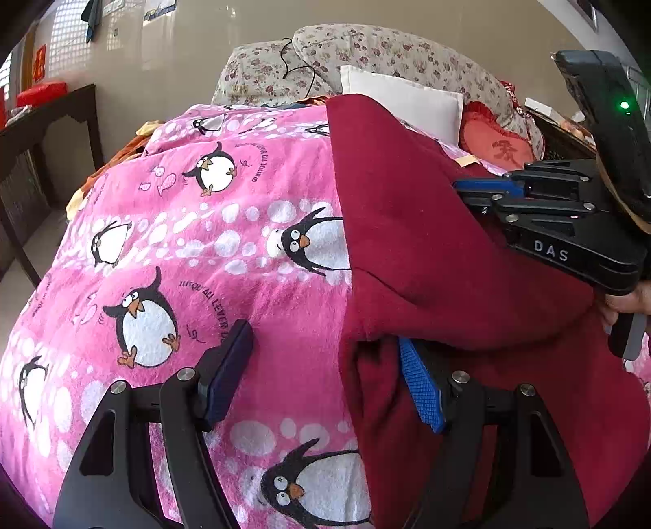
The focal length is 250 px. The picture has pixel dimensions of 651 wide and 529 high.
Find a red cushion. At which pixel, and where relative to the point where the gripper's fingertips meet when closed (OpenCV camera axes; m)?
[496, 142], offset (0.590, -0.451, 0.489)

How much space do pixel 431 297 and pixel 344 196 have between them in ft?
0.226

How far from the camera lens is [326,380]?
10.6cm

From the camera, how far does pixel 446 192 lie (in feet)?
0.390

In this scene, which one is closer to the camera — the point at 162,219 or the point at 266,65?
the point at 162,219

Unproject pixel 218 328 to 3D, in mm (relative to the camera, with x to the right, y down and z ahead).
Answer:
(-48, 29, 107)

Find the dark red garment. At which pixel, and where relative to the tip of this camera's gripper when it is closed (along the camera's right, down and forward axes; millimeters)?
(427, 244), offset (49, -45, -21)

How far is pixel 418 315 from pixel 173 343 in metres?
0.108

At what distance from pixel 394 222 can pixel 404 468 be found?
11.3 cm

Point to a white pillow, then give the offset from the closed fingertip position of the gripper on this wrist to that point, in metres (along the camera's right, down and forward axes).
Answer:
(403, 101), offset (0.226, -0.493, 0.436)

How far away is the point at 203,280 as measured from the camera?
121mm

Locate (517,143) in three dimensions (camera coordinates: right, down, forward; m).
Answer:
(0.705, -0.441, 0.615)

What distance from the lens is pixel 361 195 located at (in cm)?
12.5

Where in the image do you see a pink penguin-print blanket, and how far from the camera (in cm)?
(203,228), 15.2 cm

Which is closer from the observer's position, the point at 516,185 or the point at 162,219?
the point at 516,185

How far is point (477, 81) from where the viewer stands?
1.956ft

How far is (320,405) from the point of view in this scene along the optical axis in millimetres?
98

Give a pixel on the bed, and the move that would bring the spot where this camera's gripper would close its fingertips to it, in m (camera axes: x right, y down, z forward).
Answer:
(252, 260), offset (-0.041, -0.038, 0.012)

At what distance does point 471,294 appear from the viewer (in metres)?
0.101

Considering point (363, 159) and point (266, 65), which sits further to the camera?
point (266, 65)

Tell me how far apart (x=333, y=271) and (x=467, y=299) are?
0.078 m

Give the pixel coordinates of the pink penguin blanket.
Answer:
(183, 244)

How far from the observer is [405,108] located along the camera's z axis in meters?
0.566
